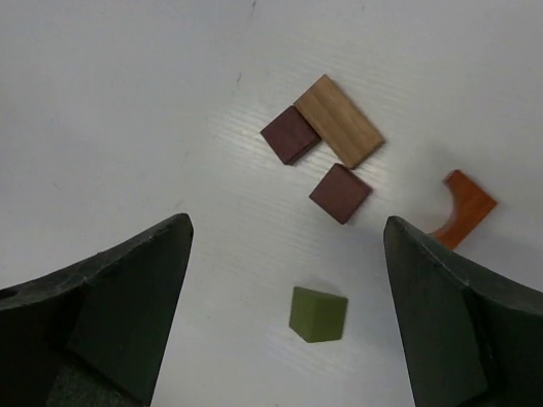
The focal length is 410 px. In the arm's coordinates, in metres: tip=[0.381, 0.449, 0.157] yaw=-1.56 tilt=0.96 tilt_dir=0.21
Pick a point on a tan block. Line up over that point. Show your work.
Tan block: at (339, 121)
Where the gripper would land: (345, 214)
Gap right in the image ≈ -0.002 m
Gap up in the image ≈ 0.061 m
Image right, in the arm's axes = (cos(yaw), sin(yaw)) = (cos(-1.56), sin(-1.56)) = (0.011, -1.000)
Image up, in the arm's axes = (-sin(yaw), cos(yaw)) = (1.000, 0.011)
Move = gap right × image right + gap up × image up = -0.002 × (0.011, -1.000) + 0.061 × (1.000, 0.011) = (0.061, 0.003) m
Target = tip + move = (0.381, 0.449) + (0.061, 0.003) = (0.442, 0.452) m
Distance to move = √(0.061² + 0.003²) = 0.061 m
Already lined up (within 0.02 m)? 0.061 ≥ 0.02, so no
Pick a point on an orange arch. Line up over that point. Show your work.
Orange arch: at (463, 208)
Where the gripper would land: (345, 214)
Gap right in the image ≈ 0.071 m
Gap up in the image ≈ 0.005 m
Image right, in the arm's axes = (cos(yaw), sin(yaw)) = (cos(-1.56), sin(-1.56)) = (0.011, -1.000)
Image up, in the arm's axes = (-sin(yaw), cos(yaw)) = (1.000, 0.011)
Move = gap right × image right + gap up × image up = 0.071 × (0.011, -1.000) + 0.005 × (1.000, 0.011) = (0.006, -0.071) m
Target = tip + move = (0.381, 0.449) + (0.006, -0.071) = (0.387, 0.378) m
Distance to move = √(0.006² + (-0.071)²) = 0.071 m
Already lined up (within 0.02 m)? 0.071 ≥ 0.02, so no
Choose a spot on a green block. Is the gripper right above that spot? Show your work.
Green block: at (318, 314)
Where the gripper would land: (345, 214)
Gap right in the image ≈ -0.018 m
Gap up in the image ≈ -0.066 m
Image right, in the arm's axes = (cos(yaw), sin(yaw)) = (cos(-1.56), sin(-1.56)) = (0.011, -1.000)
Image up, in the arm's axes = (-sin(yaw), cos(yaw)) = (1.000, 0.011)
Move = gap right × image right + gap up × image up = -0.018 × (0.011, -1.000) + (-0.066) × (1.000, 0.011) = (-0.066, 0.017) m
Target = tip + move = (0.381, 0.449) + (-0.066, 0.017) = (0.315, 0.466) m
Distance to move = √((-0.066)² + 0.017²) = 0.068 m
Lined up (within 0.02 m)? 0.068 ≥ 0.02, so no
